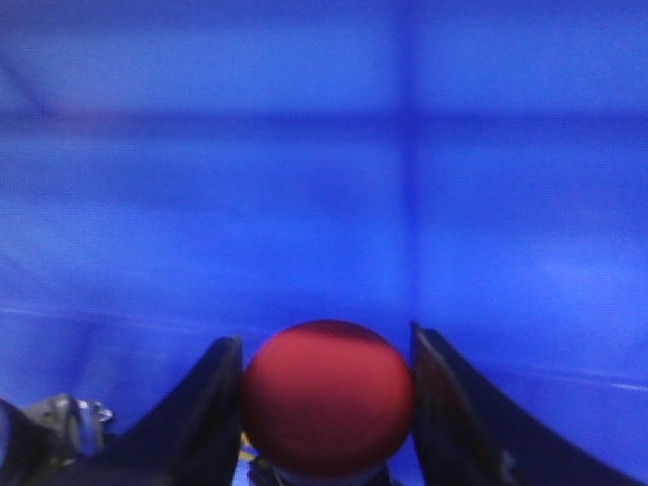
Operator: The point at (356, 77) closer than 0.2 m to the lens? Reply YES or NO.
Robot: YES
Operator: camera to the point at (188, 227) distance pls
Robot: 0.122 m
Operator: Work out how far the point at (196, 43) is from the camera's viewpoint.
Robot: 0.074 m
Operator: Check: the point at (77, 141) nearer than 0.07 m to camera? Reply YES or NO.
Robot: NO
Operator: Would you say the point at (406, 145) is behind the point at (83, 393), depth-wise, from the camera's view? Reply YES or NO.
Robot: NO
Operator: At what distance from the camera does the point at (384, 39) appear?
Robot: 0.068 m
Operator: Between the point at (196, 43) and the point at (384, 39), what's the distance?
Robot: 0.026 m
